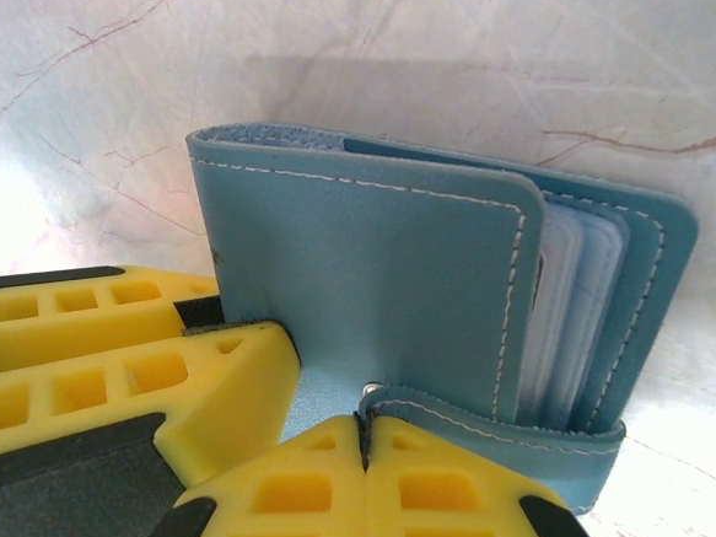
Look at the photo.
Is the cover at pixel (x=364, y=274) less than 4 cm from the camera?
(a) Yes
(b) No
b
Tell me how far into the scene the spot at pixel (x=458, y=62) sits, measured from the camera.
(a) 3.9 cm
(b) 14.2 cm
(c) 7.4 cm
c
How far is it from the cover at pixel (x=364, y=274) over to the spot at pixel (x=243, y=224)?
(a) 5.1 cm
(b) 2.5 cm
b
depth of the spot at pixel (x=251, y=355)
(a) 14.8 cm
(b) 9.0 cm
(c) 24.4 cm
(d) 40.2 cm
b
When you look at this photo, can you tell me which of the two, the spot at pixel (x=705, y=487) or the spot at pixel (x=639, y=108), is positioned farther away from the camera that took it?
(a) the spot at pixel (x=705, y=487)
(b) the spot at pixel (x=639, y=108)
a
